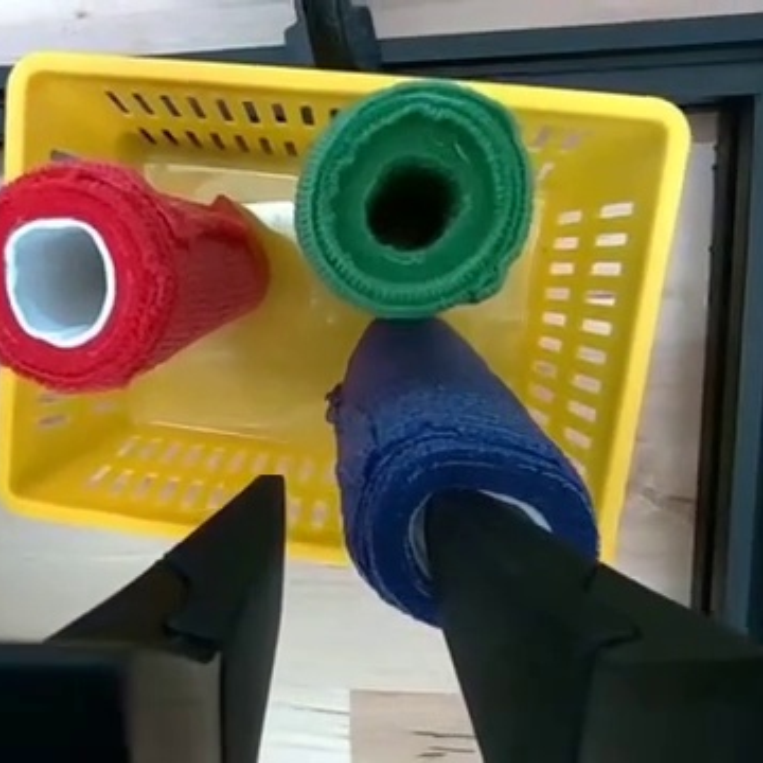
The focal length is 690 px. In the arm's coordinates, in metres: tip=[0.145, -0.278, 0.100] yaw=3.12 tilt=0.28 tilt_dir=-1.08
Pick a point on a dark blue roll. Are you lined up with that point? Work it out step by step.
Dark blue roll: pixel (433, 424)
Spot straight below the gripper: (357, 501)
Offset right in the image ≈ 0.012 m
Offset up in the image ≈ 0.013 m
Image right, in the arm's axes = (cos(yaw), sin(yaw)) = (cos(3.12), sin(3.12)) = (-1.000, 0.022)
Image up, in the arm's axes = (-sin(yaw), cos(yaw)) = (-0.022, -1.000)
Move = offset right · image right + offset up · image up = 0.012 · (-1.000, 0.022) + 0.013 · (-0.022, -1.000) = (-0.012, -0.013) m
Goal = tip + move = (0.145, -0.278) + (-0.012, -0.013) = (0.133, -0.291) m
Distance to move = √((-0.012)² + (-0.013)²) = 0.018 m
Lined up (within 0.02 m)? 0.018 < 0.02, so yes
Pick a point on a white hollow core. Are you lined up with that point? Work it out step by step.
White hollow core: pixel (62, 268)
Spot straight below the gripper: (357, 501)
Offset right in the image ≈ -0.053 m
Offset up in the image ≈ 0.037 m
Image right, in the arm's axes = (cos(yaw), sin(yaw)) = (cos(3.12), sin(3.12)) = (-1.000, 0.022)
Image up, in the arm's axes = (-sin(yaw), cos(yaw)) = (-0.022, -1.000)
Move = offset right · image right + offset up · image up = -0.053 · (-1.000, 0.022) + 0.037 · (-0.022, -1.000) = (0.052, -0.038) m
Goal = tip + move = (0.145, -0.278) + (0.052, -0.038) = (0.197, -0.316) m
Distance to move = √(0.052² + (-0.038)²) = 0.064 m
Lined up (within 0.02 m)? 0.064 ≥ 0.02, so no
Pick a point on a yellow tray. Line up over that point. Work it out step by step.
Yellow tray: pixel (132, 458)
Spot straight below the gripper: (357, 501)
Offset right in the image ≈ -0.070 m
Offset up in the image ≈ -0.015 m (measured parallel to the ground, though from here the point appears above the landing spot)
Image right, in the arm's axes = (cos(yaw), sin(yaw)) = (cos(3.12), sin(3.12)) = (-1.000, 0.022)
Image up, in the arm's axes = (-sin(yaw), cos(yaw)) = (-0.022, -1.000)
Move = offset right · image right + offset up · image up = -0.070 · (-1.000, 0.022) + (-0.015) · (-0.022, -1.000) = (0.070, 0.013) m
Goal = tip + move = (0.145, -0.278) + (0.070, 0.013) = (0.215, -0.265) m
Distance to move = √(0.070² + 0.013²) = 0.071 m
Lined up before the move (within 0.02 m)? 0.071 ≥ 0.02, so no
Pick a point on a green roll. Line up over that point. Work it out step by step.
Green roll: pixel (429, 255)
Spot straight below the gripper: (357, 501)
Offset right in the image ≈ 0.011 m
Offset up in the image ≈ 0.039 m
Image right, in the arm's axes = (cos(yaw), sin(yaw)) = (cos(3.12), sin(3.12)) = (-1.000, 0.022)
Image up, in the arm's axes = (-sin(yaw), cos(yaw)) = (-0.022, -1.000)
Move = offset right · image right + offset up · image up = 0.011 · (-1.000, 0.022) + 0.039 · (-0.022, -1.000) = (-0.012, -0.039) m
Goal = tip + move = (0.145, -0.278) + (-0.012, -0.039) = (0.133, -0.317) m
Distance to move = √((-0.012)² + (-0.039)²) = 0.041 m
Lined up before the move (within 0.02 m)? 0.041 ≥ 0.02, so no
